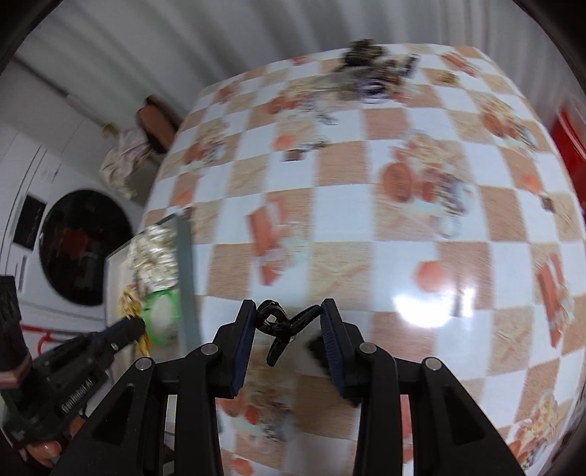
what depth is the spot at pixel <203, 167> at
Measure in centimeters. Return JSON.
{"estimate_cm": 34.1}
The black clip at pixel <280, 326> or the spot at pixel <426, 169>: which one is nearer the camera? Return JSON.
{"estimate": "black clip at pixel <280, 326>"}
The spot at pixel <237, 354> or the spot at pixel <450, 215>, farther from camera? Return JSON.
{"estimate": "spot at pixel <450, 215>"}
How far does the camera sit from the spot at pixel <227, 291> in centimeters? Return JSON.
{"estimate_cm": 25.3}
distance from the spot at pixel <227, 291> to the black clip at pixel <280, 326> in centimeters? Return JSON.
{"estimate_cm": 15.0}
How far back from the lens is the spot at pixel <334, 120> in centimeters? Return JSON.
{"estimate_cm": 27.3}
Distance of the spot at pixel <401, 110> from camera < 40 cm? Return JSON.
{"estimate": true}
